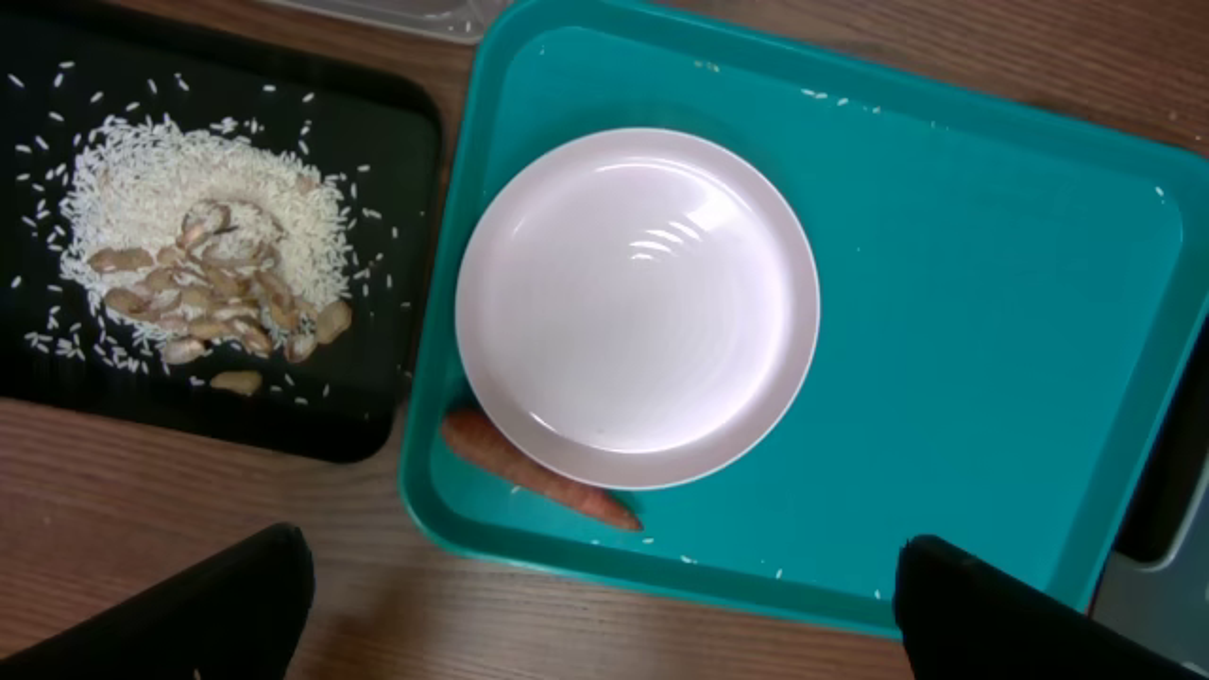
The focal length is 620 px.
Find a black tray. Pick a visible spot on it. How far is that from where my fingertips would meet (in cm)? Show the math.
Where the fingertips would meet: at (600, 559), depth ~ 9.5 cm
Black tray: at (371, 114), depth ~ 30.8 cm
Forward = object depth - fingertip depth = 30.8 - 9.5 = 21.3 cm
Right of the fingertips ~ -11.8 cm
Down from the fingertips ~ -14.9 cm
Total distance = sqrt(forward**2 + right**2 + down**2) = sqrt(21.3**2 + (-11.8)**2 + (-14.9)**2) = 28.5 cm
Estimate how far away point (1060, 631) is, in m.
0.064
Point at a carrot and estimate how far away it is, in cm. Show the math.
Pixel: (473, 435)
Edges: (446, 419), (619, 528)
Size in the image = sqrt((619 - 446)**2 + (528 - 419)**2) = 204 px
True size ~ 11.4 cm
Distance = focal length * true size / size in the image = 620 * 11.4 / 204 = 34.6 cm
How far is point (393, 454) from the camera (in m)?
0.346
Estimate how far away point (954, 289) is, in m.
0.341
